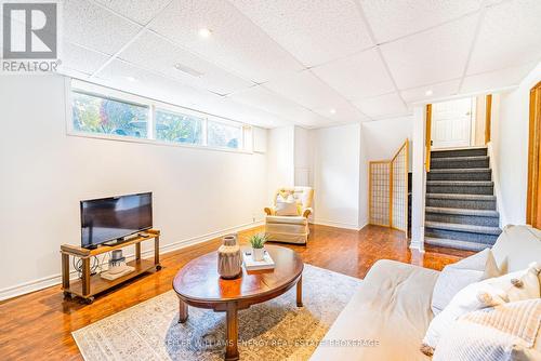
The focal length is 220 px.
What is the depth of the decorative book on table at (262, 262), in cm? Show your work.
Edges: (243, 261), (273, 260)
Real size ≈ 25.8 cm
Size in pixels = √((273 - 243)² + (261 - 260)²) = 30 px
Depth = focal length · real size / size in pixels = 220 · 25.8 / 30 = 189.2 cm
